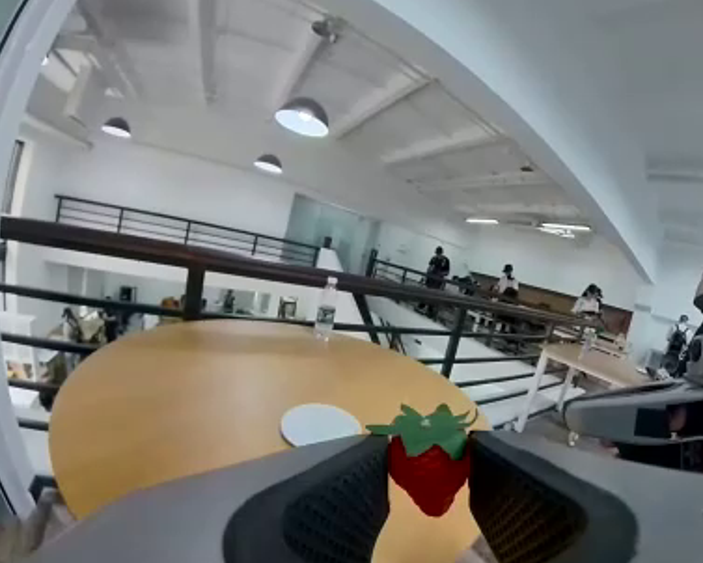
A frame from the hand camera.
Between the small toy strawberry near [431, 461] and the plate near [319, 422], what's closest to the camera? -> the small toy strawberry
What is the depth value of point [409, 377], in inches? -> approximately 33.1 in
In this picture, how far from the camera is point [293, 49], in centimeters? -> approximately 343.4 cm
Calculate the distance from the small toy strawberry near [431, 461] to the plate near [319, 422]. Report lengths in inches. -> approximately 19.6 in
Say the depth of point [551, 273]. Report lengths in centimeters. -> approximately 561.1 cm
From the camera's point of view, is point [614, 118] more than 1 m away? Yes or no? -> yes
